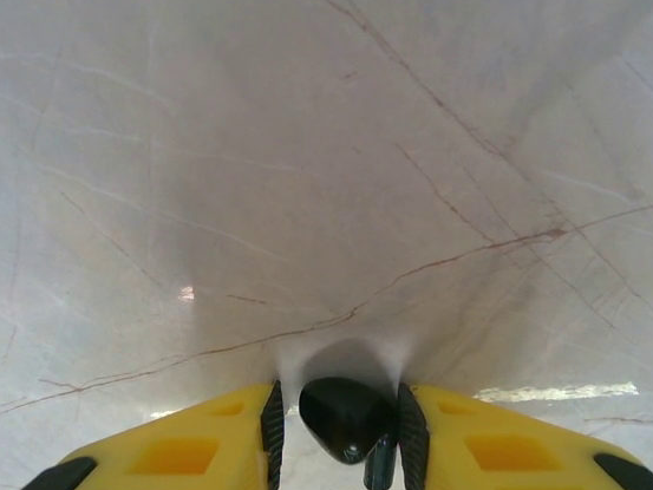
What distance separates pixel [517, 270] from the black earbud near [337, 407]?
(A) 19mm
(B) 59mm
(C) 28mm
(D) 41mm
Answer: (D)
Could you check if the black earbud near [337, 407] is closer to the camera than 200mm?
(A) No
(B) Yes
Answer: (B)
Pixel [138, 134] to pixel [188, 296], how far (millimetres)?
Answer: 30mm
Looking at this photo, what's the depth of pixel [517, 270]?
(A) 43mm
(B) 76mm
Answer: (B)
